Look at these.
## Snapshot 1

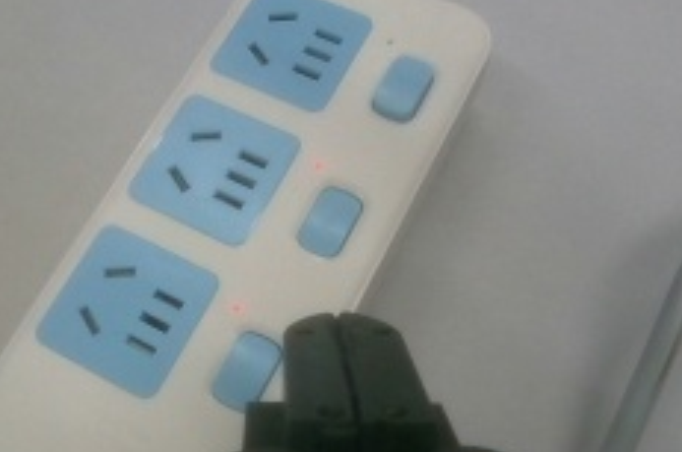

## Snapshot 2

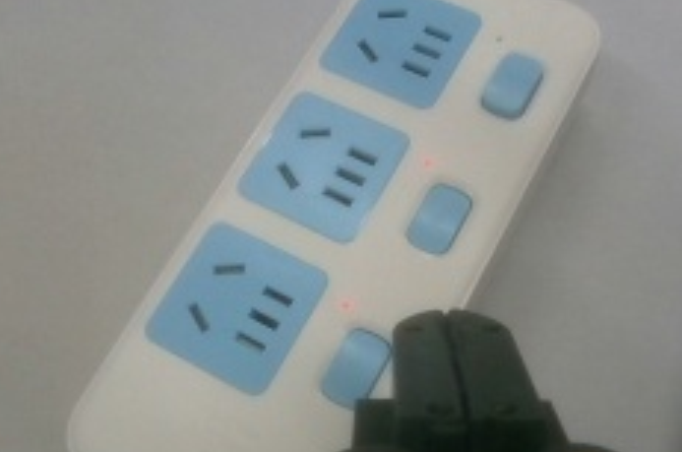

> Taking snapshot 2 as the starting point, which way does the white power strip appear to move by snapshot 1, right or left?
left
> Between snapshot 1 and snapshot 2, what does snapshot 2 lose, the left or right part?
right
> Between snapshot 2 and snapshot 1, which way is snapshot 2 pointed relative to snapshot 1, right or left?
left
